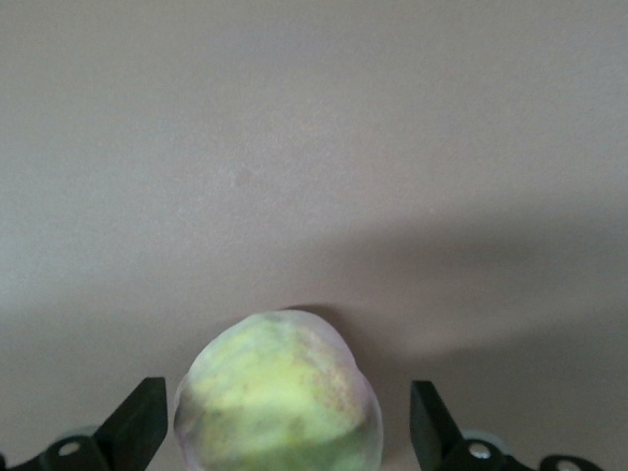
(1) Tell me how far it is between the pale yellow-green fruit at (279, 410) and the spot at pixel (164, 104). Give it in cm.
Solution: 14.8
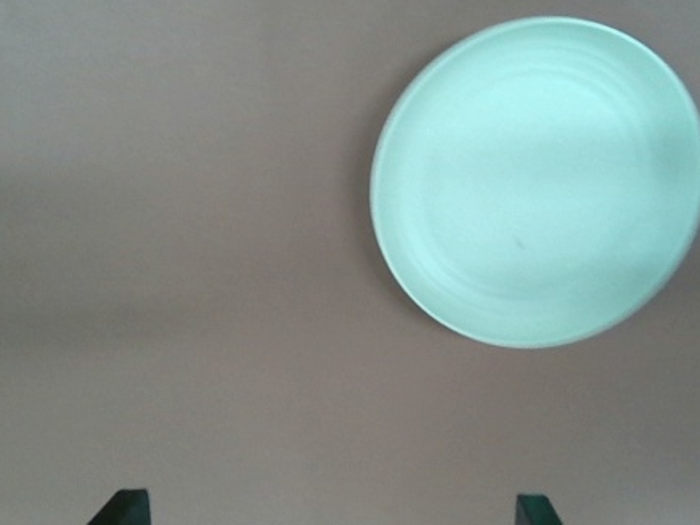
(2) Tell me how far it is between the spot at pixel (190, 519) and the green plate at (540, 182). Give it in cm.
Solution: 40.8
